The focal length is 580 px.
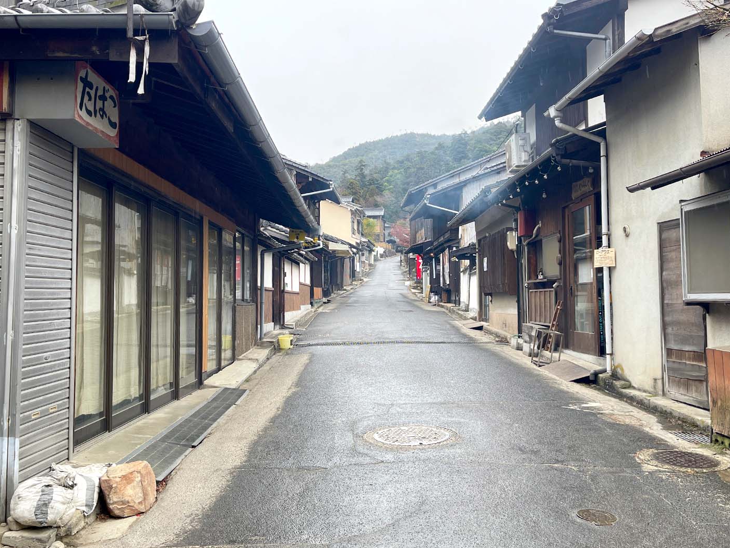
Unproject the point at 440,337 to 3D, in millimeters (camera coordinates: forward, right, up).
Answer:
(17740, 2308, -1960)

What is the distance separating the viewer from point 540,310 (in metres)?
14.9

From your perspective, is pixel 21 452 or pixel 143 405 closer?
pixel 21 452

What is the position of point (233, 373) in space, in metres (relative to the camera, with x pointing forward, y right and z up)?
(11.92, -2.69, -2.04)

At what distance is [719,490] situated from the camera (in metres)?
5.00

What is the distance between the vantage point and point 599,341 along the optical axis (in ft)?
37.4

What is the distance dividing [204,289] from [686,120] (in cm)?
819

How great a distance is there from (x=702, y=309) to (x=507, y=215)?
36.3 feet

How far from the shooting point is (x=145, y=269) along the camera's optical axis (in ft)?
25.3

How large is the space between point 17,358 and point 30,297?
500mm

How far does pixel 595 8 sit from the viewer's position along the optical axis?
1226 centimetres

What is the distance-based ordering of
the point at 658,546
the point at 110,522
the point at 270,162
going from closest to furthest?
1. the point at 658,546
2. the point at 110,522
3. the point at 270,162

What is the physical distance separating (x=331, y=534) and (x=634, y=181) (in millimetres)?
7601

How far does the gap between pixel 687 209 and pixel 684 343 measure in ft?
6.28

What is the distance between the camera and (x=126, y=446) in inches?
249

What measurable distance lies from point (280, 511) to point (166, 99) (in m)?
4.30

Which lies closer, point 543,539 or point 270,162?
point 543,539

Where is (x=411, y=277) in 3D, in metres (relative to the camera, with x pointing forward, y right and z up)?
(63.40, 5.16, -0.37)

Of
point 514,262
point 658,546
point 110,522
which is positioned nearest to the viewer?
point 658,546

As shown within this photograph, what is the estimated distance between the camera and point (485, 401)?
9.01 m

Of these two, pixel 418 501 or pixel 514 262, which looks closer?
pixel 418 501

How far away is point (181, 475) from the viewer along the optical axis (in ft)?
19.4

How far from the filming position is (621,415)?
8039 millimetres
